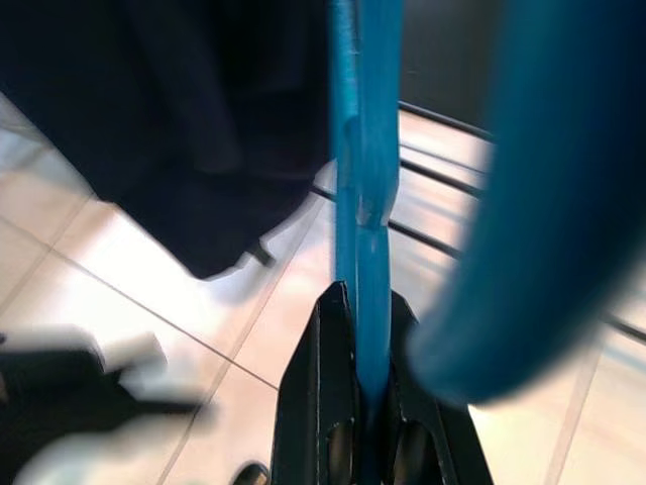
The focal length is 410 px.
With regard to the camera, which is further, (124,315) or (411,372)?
(124,315)

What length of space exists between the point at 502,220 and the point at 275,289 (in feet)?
2.693

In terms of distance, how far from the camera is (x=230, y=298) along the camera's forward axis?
86.9 cm

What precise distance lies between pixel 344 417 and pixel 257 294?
0.818m

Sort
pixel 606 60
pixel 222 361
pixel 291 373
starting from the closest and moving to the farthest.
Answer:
1. pixel 606 60
2. pixel 291 373
3. pixel 222 361

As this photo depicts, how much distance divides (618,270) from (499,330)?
2.0 centimetres

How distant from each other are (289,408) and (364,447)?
16 mm

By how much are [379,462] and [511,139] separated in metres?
0.059

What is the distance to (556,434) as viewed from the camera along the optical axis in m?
0.655

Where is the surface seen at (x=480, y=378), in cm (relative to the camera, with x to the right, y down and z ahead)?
(2.8, 2.6, 7.0)

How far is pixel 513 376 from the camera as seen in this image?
7.1cm

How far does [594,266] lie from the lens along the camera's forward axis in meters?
0.059

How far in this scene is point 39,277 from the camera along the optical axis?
968 mm

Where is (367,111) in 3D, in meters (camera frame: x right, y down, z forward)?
(0.008, -0.020, 0.066)

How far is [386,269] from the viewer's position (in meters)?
0.074

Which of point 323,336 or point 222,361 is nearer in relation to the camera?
point 323,336

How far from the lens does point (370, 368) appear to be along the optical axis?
0.072 m

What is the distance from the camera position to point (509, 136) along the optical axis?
0.208ft

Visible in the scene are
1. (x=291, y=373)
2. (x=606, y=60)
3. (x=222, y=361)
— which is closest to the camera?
(x=606, y=60)

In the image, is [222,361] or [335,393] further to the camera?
[222,361]

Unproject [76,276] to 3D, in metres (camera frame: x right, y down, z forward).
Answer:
(-0.580, 0.103, 0.948)

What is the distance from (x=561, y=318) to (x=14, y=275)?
1.222m

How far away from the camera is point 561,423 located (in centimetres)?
66.0
